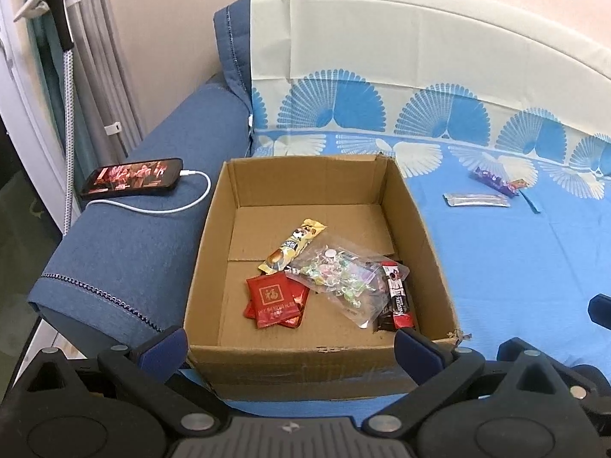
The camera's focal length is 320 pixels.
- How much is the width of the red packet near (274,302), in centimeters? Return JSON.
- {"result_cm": 5.4}
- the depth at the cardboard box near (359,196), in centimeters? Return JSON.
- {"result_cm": 55.8}
